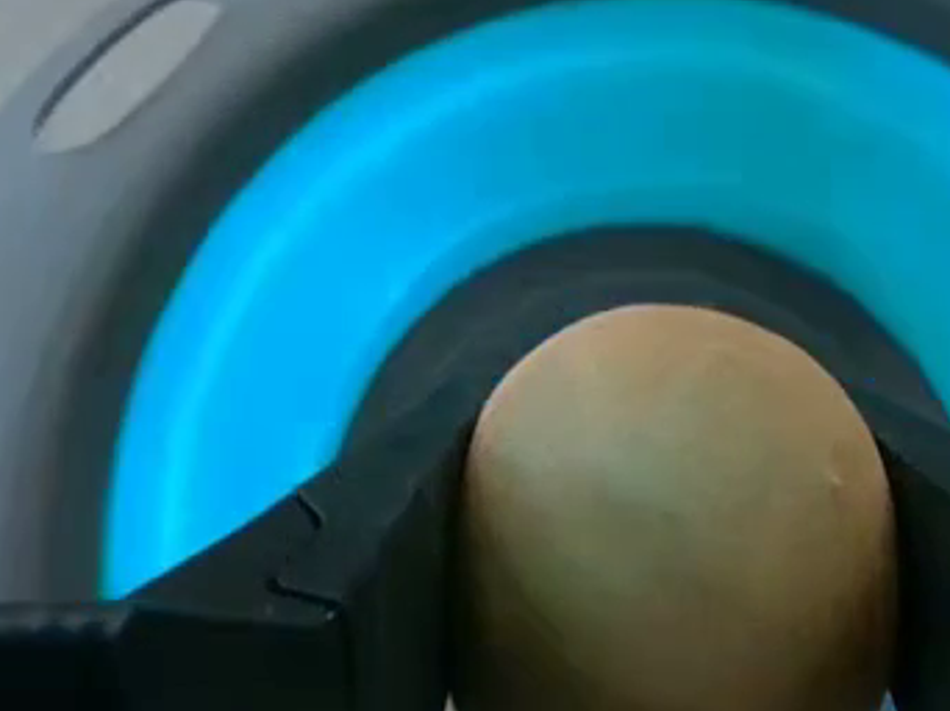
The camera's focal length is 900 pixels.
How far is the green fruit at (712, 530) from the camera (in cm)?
8.3
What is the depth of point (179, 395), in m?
0.134
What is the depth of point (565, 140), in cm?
18.2
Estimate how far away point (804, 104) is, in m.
0.178
